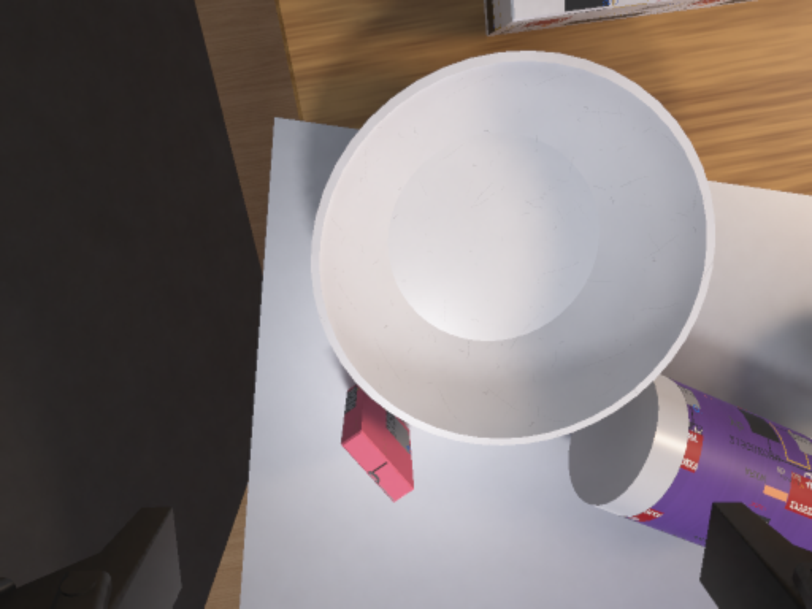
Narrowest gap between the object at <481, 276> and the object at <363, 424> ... 15 mm
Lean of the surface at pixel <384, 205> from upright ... 51 degrees
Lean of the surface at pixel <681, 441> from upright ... 56 degrees
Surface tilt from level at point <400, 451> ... 90 degrees
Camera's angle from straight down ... 19 degrees
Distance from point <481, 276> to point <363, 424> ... 86 mm
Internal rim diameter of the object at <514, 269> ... 150 mm
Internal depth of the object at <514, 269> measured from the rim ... 45 mm
